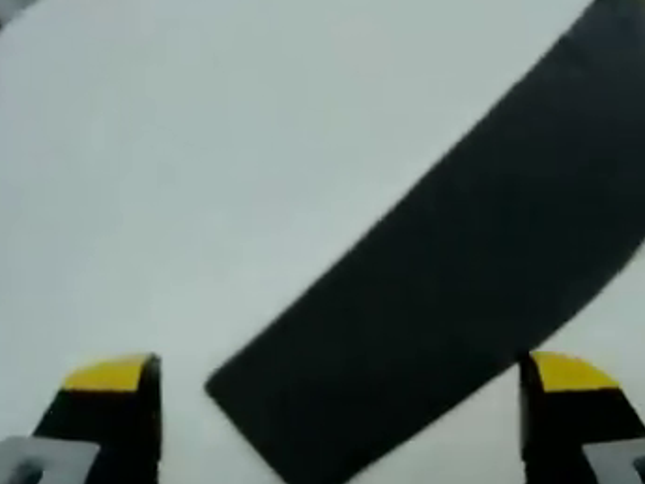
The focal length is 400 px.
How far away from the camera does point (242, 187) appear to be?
0.242 meters

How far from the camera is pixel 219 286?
0.725 ft

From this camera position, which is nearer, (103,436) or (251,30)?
(103,436)

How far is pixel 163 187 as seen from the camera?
26.0 centimetres

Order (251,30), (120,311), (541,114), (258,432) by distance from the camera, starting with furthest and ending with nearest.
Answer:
1. (251,30)
2. (120,311)
3. (541,114)
4. (258,432)

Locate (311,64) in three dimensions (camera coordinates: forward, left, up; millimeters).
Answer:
(270, 9, 129)

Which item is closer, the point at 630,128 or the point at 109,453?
the point at 109,453

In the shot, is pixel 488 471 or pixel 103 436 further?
pixel 488 471

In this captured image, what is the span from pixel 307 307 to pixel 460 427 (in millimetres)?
97

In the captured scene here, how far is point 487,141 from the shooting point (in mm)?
210

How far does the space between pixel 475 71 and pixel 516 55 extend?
0.037m

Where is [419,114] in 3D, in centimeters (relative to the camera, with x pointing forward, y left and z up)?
(23.0, -6.0, 7.7)

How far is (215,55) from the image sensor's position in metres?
0.304

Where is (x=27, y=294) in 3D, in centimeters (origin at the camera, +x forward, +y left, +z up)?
(26.1, 24.3, -5.2)

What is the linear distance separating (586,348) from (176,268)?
0.231m

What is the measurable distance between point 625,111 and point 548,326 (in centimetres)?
15.1

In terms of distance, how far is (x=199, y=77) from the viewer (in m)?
0.297

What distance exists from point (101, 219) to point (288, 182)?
0.493ft

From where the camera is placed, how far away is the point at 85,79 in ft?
1.171

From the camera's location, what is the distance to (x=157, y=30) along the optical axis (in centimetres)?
35.1

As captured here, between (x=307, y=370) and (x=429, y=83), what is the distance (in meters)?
0.190

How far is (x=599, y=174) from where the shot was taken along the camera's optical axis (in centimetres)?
18.3

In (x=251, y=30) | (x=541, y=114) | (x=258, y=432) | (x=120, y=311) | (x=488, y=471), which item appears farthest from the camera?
(x=251, y=30)
